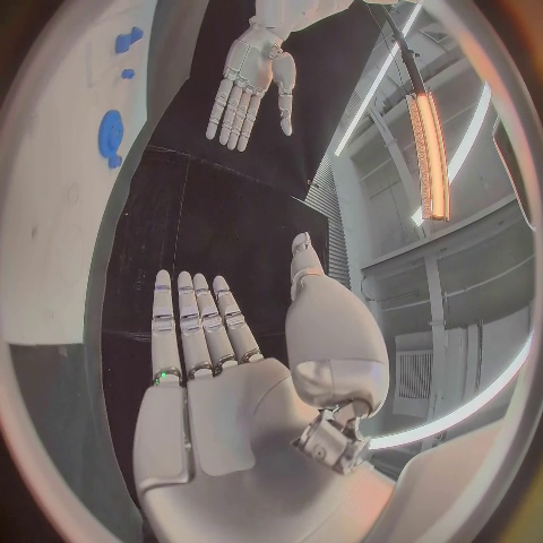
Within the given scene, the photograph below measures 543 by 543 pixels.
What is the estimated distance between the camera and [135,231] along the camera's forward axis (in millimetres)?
495

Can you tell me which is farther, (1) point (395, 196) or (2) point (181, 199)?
(1) point (395, 196)

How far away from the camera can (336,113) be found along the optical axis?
0.772 meters

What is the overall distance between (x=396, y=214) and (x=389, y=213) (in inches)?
4.54

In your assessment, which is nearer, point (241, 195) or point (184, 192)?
point (184, 192)

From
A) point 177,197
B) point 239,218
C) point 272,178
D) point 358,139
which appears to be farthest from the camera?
point 358,139

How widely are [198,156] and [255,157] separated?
32.6 centimetres

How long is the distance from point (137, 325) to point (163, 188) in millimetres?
490

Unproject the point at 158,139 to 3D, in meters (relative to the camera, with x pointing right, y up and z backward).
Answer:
(-0.522, 0.519, -0.539)

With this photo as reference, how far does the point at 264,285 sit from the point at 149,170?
2.408 feet

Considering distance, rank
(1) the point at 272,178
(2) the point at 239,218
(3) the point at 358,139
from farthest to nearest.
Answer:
(3) the point at 358,139, (1) the point at 272,178, (2) the point at 239,218

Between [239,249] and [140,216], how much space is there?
18.73 inches

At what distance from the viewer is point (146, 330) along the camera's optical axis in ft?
1.536

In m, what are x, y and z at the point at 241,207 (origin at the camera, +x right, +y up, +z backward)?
(-0.128, 0.275, -0.791)

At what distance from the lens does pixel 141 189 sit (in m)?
0.518

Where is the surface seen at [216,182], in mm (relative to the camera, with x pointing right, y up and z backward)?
(-255, 372, -729)

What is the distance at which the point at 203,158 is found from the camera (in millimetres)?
702

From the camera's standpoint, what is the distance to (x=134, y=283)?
470 mm

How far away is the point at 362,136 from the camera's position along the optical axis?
2109 millimetres

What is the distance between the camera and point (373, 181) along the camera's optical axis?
6.793 feet

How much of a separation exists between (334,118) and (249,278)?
1.037m

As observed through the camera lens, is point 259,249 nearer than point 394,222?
Yes

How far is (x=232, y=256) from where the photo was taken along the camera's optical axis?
72.2 cm
